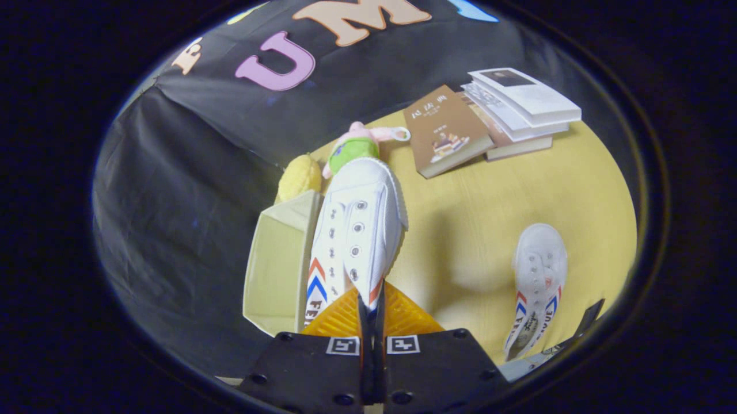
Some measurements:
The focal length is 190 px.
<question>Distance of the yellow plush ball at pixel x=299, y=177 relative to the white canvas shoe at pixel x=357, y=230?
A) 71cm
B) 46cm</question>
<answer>B</answer>
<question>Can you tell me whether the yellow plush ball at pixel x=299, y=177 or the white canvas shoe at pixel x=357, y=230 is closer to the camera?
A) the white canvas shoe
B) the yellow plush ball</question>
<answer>A</answer>
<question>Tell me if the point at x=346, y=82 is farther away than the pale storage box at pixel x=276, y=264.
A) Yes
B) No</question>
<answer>A</answer>
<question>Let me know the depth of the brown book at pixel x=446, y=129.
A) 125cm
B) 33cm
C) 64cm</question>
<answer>B</answer>
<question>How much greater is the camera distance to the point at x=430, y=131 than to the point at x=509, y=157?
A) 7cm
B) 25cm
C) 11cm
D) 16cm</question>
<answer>A</answer>
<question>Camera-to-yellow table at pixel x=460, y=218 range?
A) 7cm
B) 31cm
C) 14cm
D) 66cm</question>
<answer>B</answer>
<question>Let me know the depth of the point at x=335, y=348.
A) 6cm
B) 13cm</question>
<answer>A</answer>
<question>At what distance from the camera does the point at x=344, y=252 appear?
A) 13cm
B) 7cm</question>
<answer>A</answer>
